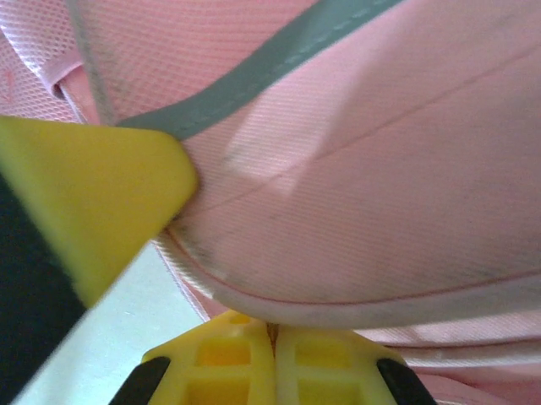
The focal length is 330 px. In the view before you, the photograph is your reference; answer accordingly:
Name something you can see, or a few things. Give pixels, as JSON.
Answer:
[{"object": "bag", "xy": [380, 169]}]

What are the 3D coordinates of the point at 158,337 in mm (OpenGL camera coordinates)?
(-74, -90, -220)

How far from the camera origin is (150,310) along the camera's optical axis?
21.9cm

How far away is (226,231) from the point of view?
0.082m

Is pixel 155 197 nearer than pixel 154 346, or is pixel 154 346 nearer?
pixel 155 197

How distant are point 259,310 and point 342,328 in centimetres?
1.8

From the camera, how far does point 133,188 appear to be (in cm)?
6.6

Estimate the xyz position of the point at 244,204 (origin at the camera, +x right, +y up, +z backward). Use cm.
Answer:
(-0.6, -0.1, -8.1)

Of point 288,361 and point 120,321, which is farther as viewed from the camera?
point 120,321

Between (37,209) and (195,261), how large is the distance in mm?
39

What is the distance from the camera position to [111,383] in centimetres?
23.4

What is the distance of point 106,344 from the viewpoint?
231 mm

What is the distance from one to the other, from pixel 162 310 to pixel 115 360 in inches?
2.27

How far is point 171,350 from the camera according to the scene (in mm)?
67

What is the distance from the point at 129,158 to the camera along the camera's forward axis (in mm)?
67

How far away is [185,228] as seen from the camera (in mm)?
85
